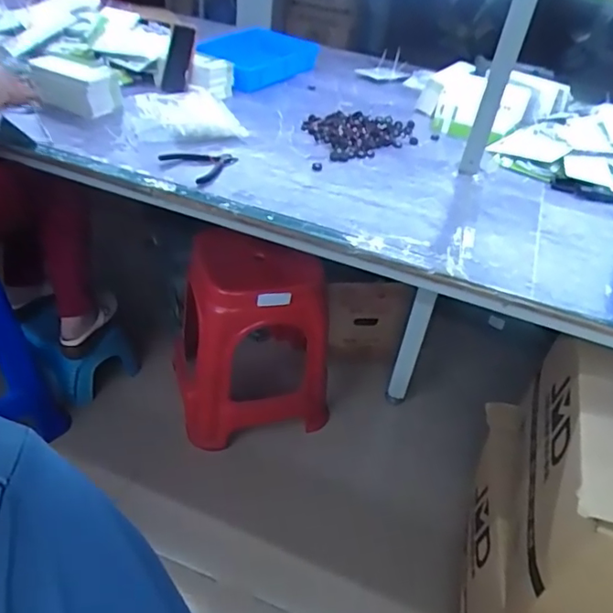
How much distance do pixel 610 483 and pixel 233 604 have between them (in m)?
0.834

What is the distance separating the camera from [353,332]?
1663 mm

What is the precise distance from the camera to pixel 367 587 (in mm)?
1206

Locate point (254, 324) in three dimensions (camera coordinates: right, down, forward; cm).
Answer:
(-12.2, 4.2, 127.3)

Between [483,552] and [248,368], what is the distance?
39.43 inches

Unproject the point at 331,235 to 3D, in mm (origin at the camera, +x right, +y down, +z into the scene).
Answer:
(43, -122, 933)

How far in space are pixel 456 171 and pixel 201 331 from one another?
71.0 cm

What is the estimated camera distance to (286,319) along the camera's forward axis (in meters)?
1.310

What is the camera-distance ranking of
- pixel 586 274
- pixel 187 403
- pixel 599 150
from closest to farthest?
1. pixel 586 274
2. pixel 599 150
3. pixel 187 403

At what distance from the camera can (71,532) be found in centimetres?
21.0

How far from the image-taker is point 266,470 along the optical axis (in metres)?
1.354

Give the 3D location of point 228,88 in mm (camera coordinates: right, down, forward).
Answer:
(-208, -580, 1435)

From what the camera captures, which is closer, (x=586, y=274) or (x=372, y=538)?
(x=586, y=274)

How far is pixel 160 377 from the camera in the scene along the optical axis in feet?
5.131

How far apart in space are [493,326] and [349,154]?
0.961 metres

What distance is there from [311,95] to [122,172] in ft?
2.367

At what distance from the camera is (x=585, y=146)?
4.123 ft

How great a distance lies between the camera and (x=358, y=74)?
5.514 feet

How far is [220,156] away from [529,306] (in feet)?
2.190

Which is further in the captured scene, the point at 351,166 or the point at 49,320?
the point at 49,320

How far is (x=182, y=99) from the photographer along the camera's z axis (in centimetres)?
123.0

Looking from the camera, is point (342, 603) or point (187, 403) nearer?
point (342, 603)

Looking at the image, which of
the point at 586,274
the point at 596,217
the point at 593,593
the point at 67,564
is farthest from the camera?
the point at 596,217
